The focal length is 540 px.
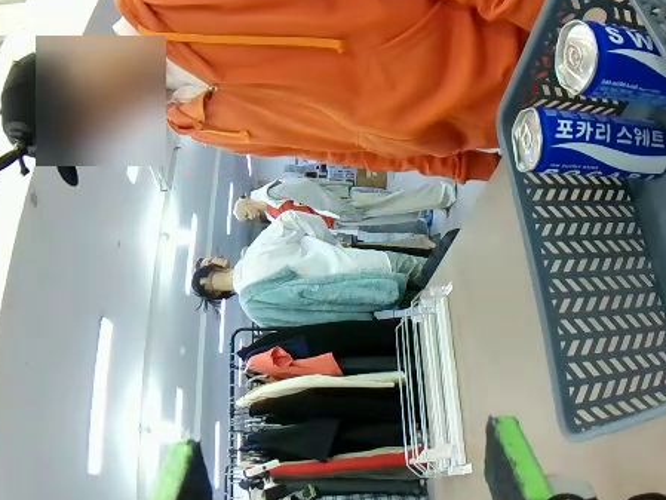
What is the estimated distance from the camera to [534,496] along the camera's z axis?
11.3 cm

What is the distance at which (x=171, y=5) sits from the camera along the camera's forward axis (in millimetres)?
665

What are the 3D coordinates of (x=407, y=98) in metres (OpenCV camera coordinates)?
(0.104, -0.214, 0.740)

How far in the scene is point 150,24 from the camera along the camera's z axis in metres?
0.69

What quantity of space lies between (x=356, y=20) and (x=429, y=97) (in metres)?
0.15

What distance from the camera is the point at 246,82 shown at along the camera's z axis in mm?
735

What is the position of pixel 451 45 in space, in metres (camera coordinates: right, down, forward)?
(0.164, -0.287, 0.710)

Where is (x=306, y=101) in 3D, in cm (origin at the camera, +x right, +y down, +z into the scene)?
(-4.0, -21.6, 76.7)

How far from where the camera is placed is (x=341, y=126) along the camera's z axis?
816 mm

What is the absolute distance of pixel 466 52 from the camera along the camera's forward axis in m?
0.70

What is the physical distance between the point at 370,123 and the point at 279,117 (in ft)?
0.47

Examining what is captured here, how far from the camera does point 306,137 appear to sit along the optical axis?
85.7 centimetres

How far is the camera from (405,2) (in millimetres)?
676

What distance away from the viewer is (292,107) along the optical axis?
0.80 metres
